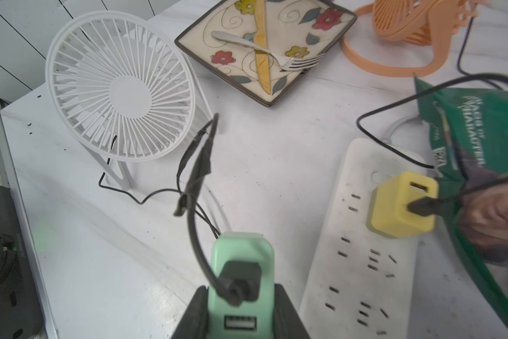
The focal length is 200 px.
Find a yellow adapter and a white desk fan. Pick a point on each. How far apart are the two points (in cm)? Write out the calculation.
Yellow adapter: at (402, 206), depth: about 15.1 cm
White desk fan: at (119, 87), depth: about 19.6 cm
Difference across the image: about 26.0 cm
Depth difference = 19.6 - 15.1 = 4.5 cm
Total distance = sqrt(difference across the image^2 + depth difference^2) = sqrt(26.0^2 + 4.5^2) = 26.4 cm
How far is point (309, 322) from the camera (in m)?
0.171
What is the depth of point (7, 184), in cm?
28.1
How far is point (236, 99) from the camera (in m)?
0.297
